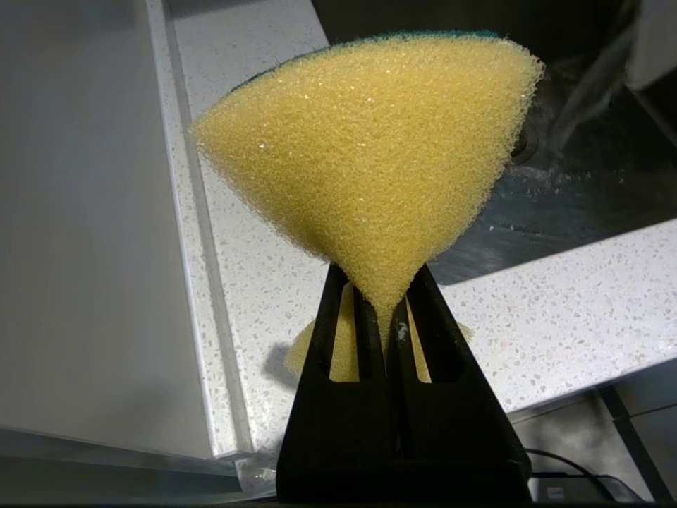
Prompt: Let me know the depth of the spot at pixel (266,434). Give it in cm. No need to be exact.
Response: 32 cm

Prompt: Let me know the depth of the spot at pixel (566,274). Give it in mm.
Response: 358 mm

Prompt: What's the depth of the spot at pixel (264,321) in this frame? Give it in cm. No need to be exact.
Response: 35 cm

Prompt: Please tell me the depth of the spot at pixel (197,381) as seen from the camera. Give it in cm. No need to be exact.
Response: 28 cm

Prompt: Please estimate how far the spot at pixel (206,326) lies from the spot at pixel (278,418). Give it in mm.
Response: 83 mm

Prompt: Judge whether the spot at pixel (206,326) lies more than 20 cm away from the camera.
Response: yes

